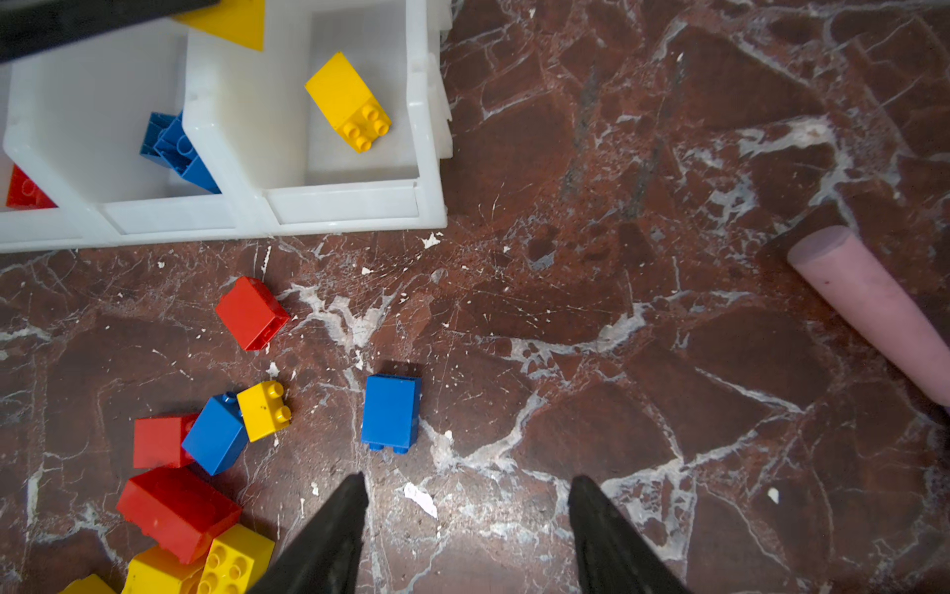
Question: Suppose the blue lego near column 391, row 409 is moved to where the pink cylinder near column 829, row 256 now sits. Which way does it go in the image, right or left?
Answer: Right.

Question: Suppose the pink cylinder near column 829, row 256 gets towed away from the blue lego near column 391, row 409. Which side of the pink cylinder near column 829, row 256 is at the front, right or left?
Answer: Right.

